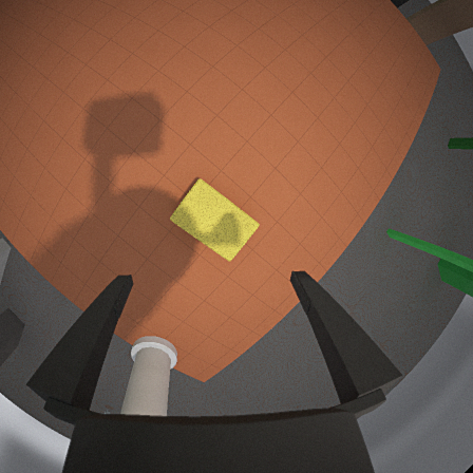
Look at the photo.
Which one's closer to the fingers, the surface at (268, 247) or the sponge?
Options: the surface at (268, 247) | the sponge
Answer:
the sponge
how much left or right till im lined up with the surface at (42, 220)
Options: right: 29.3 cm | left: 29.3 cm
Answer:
left: 29.3 cm
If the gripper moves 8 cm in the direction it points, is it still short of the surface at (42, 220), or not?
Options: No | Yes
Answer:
Yes
